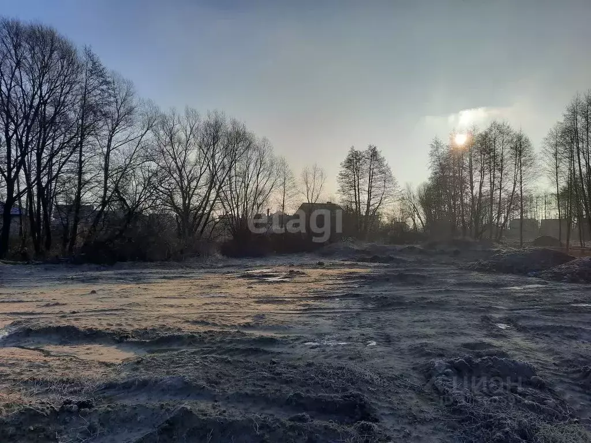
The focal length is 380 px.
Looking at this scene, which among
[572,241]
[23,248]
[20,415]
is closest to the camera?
[20,415]

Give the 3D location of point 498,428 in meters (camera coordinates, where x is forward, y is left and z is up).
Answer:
(3.63, -1.94, -1.97)

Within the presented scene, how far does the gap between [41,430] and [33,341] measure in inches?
137

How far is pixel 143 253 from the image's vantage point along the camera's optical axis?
80.7 feet

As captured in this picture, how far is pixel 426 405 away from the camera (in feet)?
13.6

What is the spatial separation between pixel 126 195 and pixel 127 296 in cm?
1895

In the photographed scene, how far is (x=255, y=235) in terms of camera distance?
35250 millimetres

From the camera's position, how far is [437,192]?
45.9m

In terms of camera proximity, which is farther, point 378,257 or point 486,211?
point 486,211

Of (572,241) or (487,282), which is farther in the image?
(572,241)

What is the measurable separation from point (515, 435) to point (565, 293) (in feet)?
33.2

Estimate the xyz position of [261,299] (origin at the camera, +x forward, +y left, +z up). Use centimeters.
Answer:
(1088, 98, -222)

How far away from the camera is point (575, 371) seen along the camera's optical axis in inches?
200

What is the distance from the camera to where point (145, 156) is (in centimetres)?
3075

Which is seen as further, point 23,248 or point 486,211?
point 486,211

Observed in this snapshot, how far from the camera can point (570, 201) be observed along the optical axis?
107ft

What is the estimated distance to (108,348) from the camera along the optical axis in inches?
244

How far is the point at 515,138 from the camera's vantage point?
3997 centimetres

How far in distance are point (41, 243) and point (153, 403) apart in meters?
27.8

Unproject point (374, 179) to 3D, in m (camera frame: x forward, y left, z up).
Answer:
(47.88, -9.97, 5.26)

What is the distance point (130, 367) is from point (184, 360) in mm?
717

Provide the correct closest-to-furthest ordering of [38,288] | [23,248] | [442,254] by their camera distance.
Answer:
[38,288]
[23,248]
[442,254]

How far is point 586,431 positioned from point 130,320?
7584 mm
